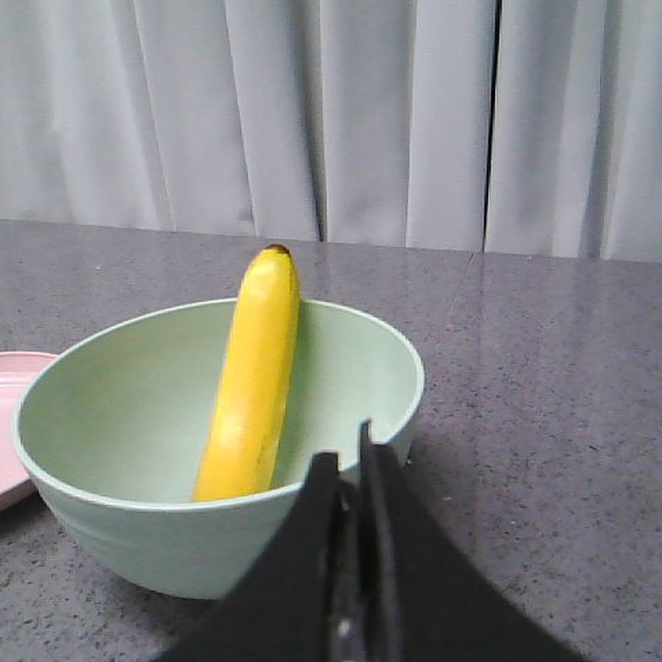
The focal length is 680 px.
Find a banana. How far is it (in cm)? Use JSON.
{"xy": [253, 388], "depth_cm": 37.6}
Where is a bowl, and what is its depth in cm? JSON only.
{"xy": [113, 400], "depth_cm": 39.6}
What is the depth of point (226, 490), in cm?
35.0
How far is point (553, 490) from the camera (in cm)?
40.2
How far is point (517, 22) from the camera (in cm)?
66.4
